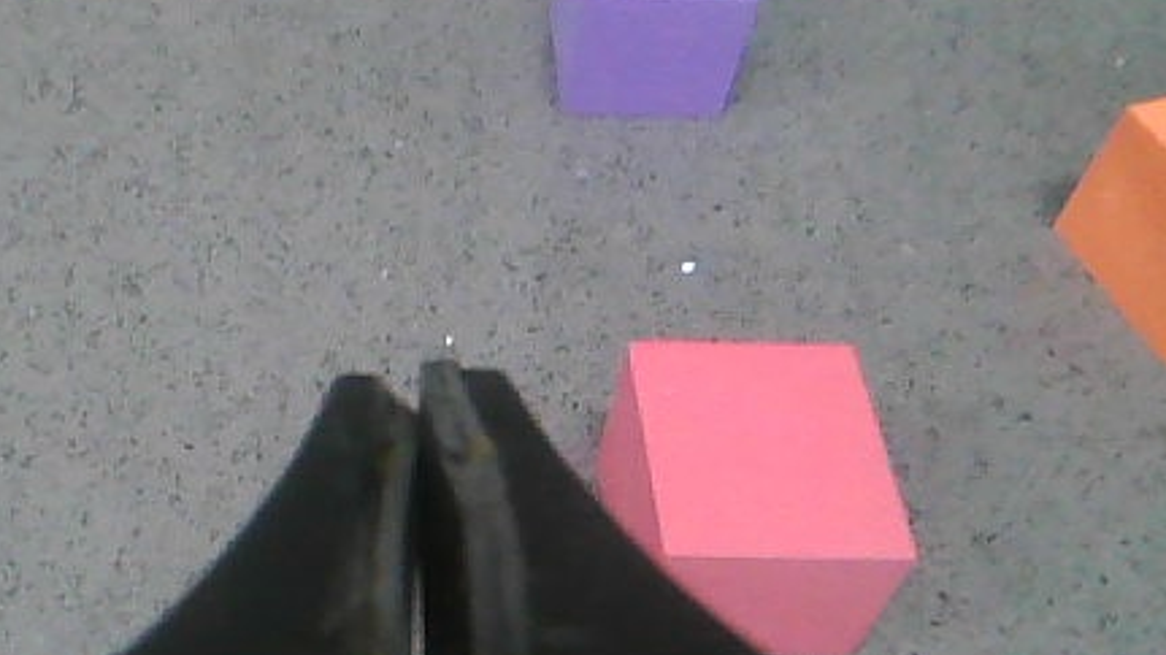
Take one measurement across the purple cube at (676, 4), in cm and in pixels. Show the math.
Actual size ≈ 7.5 cm
Edges: (553, 4), (756, 4)
Size in pixels = 756 - 553 = 203 px
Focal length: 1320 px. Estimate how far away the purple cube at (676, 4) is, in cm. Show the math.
Depth = focal length × actual size / size in pixels = 1320 × 7.5 / 203 = 48.8 cm
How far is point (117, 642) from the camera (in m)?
0.35
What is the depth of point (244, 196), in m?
0.46
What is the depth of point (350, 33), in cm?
52.3
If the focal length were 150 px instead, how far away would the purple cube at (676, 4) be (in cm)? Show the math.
Depth = focal length × actual size / size in pixels = 150 × 7.5 / 203 = 5.5 cm
